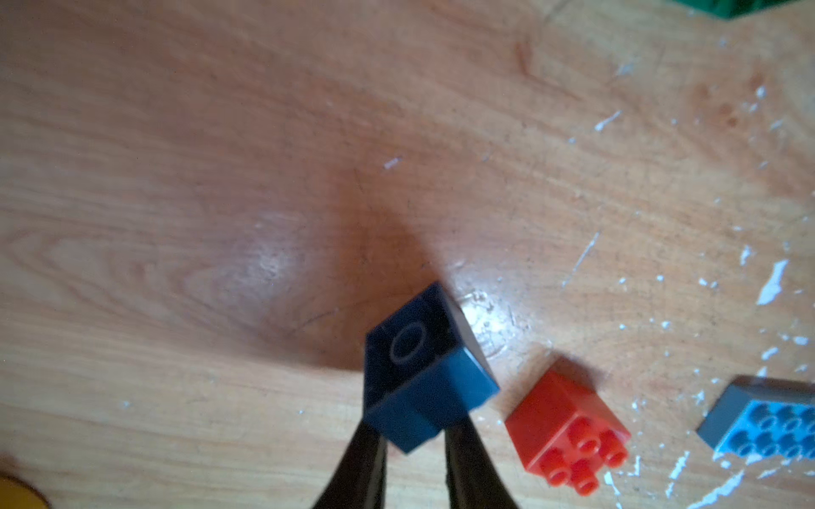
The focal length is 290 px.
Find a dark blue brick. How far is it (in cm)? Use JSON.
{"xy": [428, 377], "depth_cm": 6.9}
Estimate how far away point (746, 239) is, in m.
0.108
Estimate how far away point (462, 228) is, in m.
0.092
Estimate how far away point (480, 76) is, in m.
0.078
